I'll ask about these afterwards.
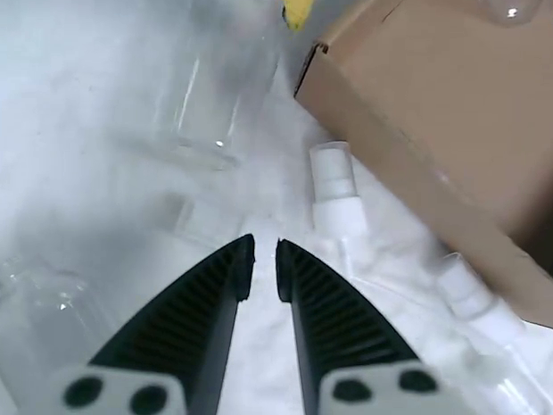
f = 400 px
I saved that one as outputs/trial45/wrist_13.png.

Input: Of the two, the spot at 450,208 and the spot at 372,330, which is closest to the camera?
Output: the spot at 372,330
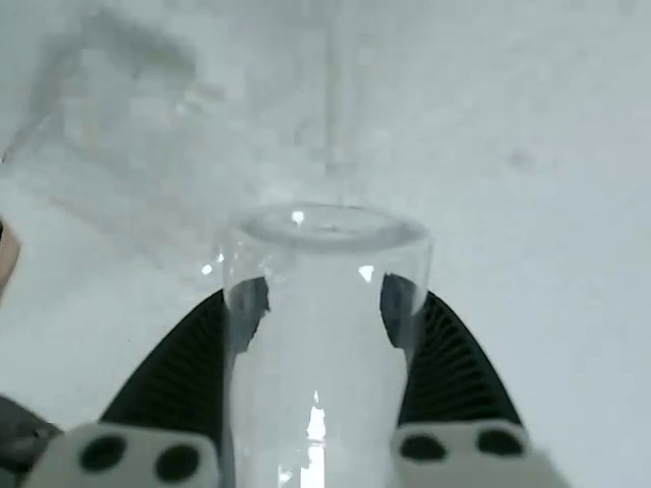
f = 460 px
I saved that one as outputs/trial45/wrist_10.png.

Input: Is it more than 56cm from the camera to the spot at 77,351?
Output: no
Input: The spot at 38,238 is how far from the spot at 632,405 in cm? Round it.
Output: 32cm
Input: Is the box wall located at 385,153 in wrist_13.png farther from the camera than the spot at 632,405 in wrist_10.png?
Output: no
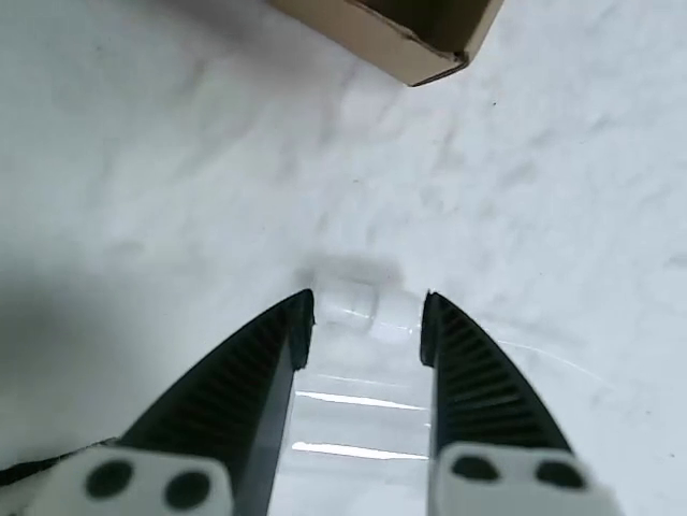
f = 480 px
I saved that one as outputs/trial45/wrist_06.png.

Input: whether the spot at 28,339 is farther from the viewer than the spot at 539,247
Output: no
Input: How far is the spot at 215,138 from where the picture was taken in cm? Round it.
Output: 20cm
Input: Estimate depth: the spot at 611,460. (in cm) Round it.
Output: 25cm
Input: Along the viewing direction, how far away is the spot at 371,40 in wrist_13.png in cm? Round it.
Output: 21cm
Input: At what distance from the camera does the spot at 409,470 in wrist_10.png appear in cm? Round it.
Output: 7cm
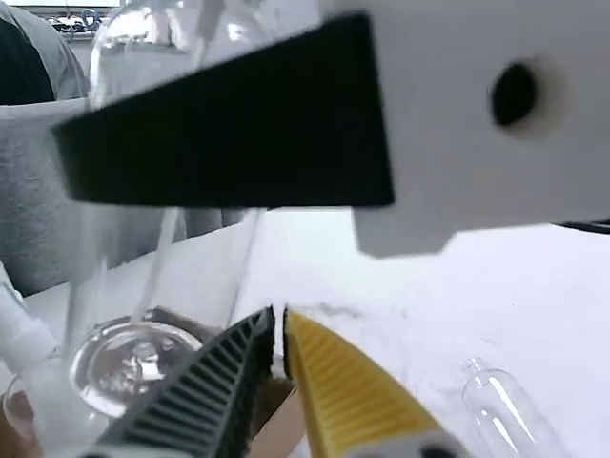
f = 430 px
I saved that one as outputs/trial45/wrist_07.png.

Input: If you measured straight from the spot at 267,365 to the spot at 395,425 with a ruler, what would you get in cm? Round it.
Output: 4cm
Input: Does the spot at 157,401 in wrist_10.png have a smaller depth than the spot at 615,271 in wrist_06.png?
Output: yes
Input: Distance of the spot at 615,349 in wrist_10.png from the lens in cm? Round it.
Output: 24cm
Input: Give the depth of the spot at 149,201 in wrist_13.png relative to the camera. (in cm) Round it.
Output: 19cm
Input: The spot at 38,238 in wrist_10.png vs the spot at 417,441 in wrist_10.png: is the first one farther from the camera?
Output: yes
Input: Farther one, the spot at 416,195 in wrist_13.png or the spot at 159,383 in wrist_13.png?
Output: the spot at 416,195 in wrist_13.png
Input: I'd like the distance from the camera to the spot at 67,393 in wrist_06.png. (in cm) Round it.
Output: 20cm
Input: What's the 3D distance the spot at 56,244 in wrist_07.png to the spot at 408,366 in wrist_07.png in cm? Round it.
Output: 36cm
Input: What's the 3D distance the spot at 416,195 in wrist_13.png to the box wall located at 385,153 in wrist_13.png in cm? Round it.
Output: 3cm
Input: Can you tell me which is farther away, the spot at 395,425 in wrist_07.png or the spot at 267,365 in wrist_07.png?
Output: the spot at 267,365 in wrist_07.png
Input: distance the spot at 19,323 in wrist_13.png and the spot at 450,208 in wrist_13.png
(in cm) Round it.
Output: 19cm
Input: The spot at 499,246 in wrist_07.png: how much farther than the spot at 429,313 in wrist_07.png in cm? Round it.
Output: 11cm
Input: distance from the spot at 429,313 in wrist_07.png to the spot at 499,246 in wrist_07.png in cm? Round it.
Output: 17cm
